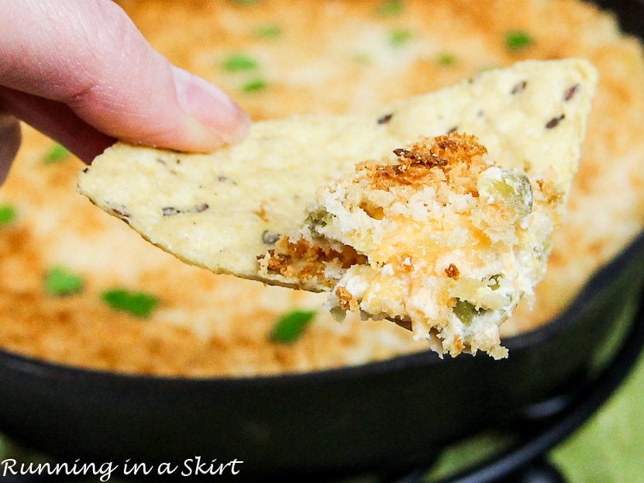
> how far away is the tortilla chip seen at x=331, y=149 from the camera in this shot
Use millimetres.
Approximately 164 millimeters.
> Straight-line distance, the spot at x=486, y=278 to the chopped herb garnish seen at x=130, y=301? Use millimetres.
Around 106 millimeters, point to point.
> Estimate how far the tortilla chip seen at x=331, y=149 lies from the spot at x=254, y=34 in the physical scene. Use millimetres.
The distance is about 131 millimeters.
> Please tell me the depth of the spot at x=254, y=34 as seen from the camera. Use millimetres.
Approximately 287 millimeters.
> Of the spot at x=120, y=164 and the chopped herb garnish seen at x=130, y=301, which lies nearer to the camera?
The spot at x=120, y=164 sits closer.
> Checking: how far is the spot at x=252, y=261 from my camera right now? Use millimetres.
143 millimeters.
> How far is the spot at x=486, y=278 from where the picture was taken? Use millimetres.
I'd estimate 131 millimeters.
> what's the real distance the spot at x=120, y=164 to the spot at x=252, y=261
Use millimetres.
Close to 25 millimeters.
